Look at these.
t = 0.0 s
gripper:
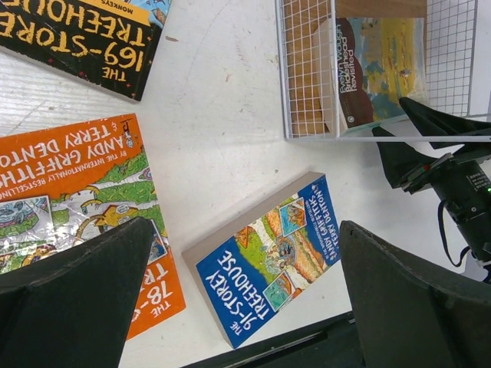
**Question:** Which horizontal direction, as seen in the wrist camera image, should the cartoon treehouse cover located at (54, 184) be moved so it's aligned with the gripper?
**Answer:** Right.

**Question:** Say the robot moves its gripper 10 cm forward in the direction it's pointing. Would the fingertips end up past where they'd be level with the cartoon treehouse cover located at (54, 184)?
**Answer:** Yes.

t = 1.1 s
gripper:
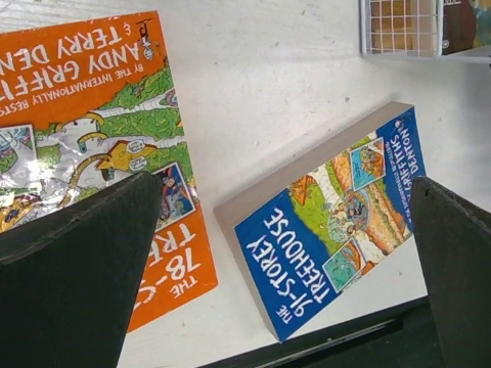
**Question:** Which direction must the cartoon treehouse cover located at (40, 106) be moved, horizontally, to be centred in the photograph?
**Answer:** Right.

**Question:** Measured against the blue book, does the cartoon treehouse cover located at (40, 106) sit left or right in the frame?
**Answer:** Left.

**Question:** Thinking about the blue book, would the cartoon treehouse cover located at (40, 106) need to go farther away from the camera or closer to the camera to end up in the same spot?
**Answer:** Farther.

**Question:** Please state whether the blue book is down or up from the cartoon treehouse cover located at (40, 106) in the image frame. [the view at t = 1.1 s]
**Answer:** Down.

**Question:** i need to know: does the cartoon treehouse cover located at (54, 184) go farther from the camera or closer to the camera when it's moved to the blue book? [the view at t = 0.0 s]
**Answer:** Farther.

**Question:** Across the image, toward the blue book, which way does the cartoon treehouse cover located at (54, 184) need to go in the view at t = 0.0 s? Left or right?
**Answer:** Right.

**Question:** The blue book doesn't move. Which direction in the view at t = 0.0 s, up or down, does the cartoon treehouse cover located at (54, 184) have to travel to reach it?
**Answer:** Down.

